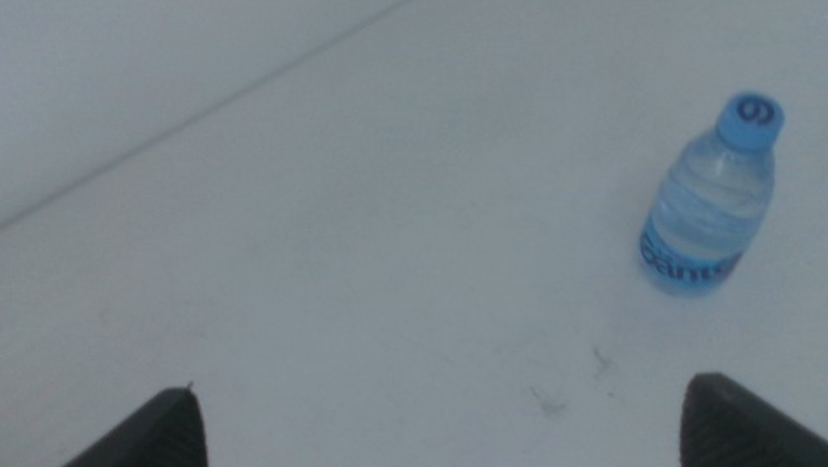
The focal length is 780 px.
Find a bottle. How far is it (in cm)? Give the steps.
Pixel: (711, 204)
Opposite edges: (670, 170), (764, 217)
Apparent size = sqrt((764 - 670)^2 + (217 - 170)^2) = 105 px
Physical size: about 6.0 cm
Depth = focal length * physical size / apparent size = 780 * 6.0 / 105 = 44.6 cm
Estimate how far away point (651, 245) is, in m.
0.513
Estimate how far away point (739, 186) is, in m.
0.440
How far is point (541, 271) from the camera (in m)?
0.561
